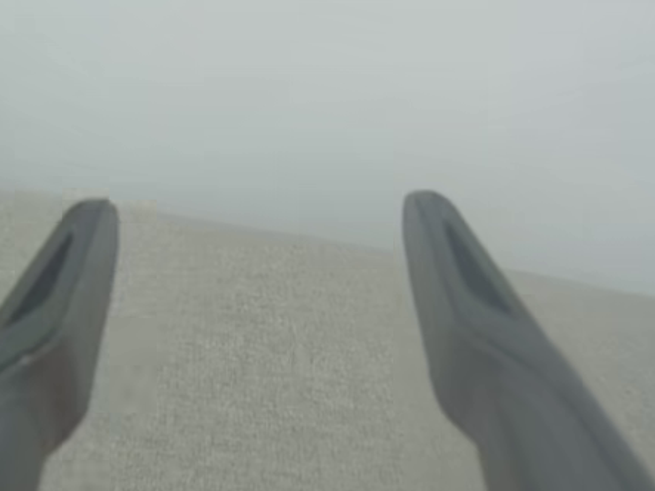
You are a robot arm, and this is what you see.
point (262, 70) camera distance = 576 mm
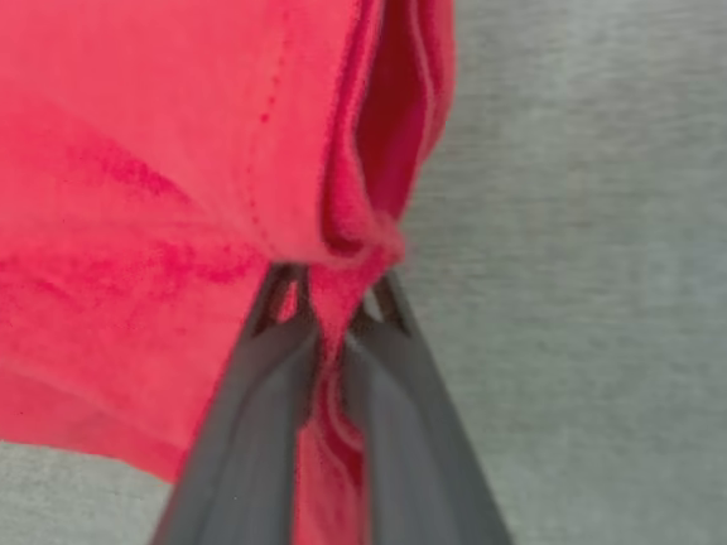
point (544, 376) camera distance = 144 mm
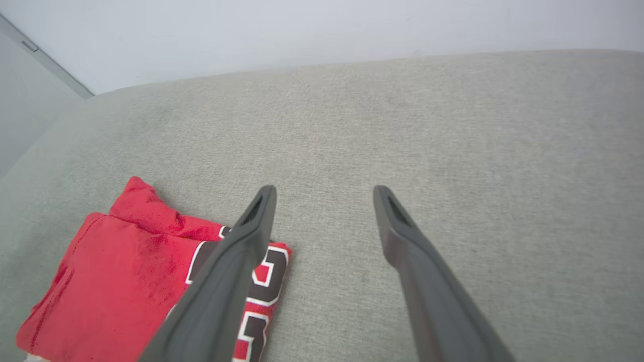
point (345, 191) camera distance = 223 mm
